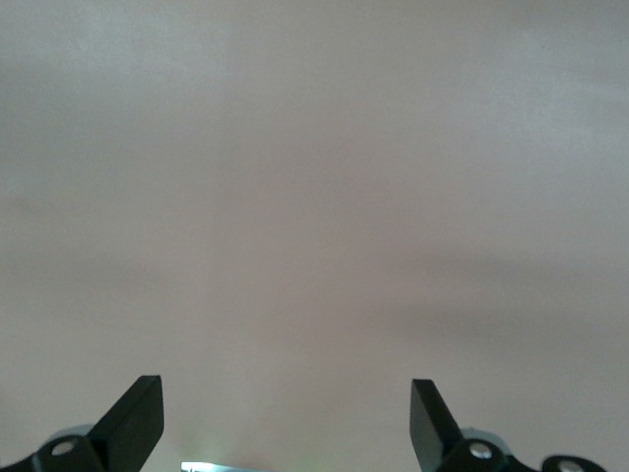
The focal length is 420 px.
<question>Camera-to-point x=192, y=217 range in cm?</question>
<answer>57.3 centimetres</answer>
<question>Point x=296, y=382 and point x=437, y=130: which is further from the camera?</question>
<answer>point x=296, y=382</answer>
<question>Checking: how far is point x=305, y=242 from point x=615, y=208 in cm?</question>
<answer>42.2 centimetres</answer>
<question>What's the distance from my viewpoint to point x=102, y=150 in cm?</question>
<answer>55.4 centimetres</answer>
<question>What distance separates point x=296, y=382 from point x=102, y=150 in cm?</question>
<answer>42.3 centimetres</answer>
<question>depth of point x=14, y=296
(in cm)</question>
<answer>60.3 centimetres</answer>
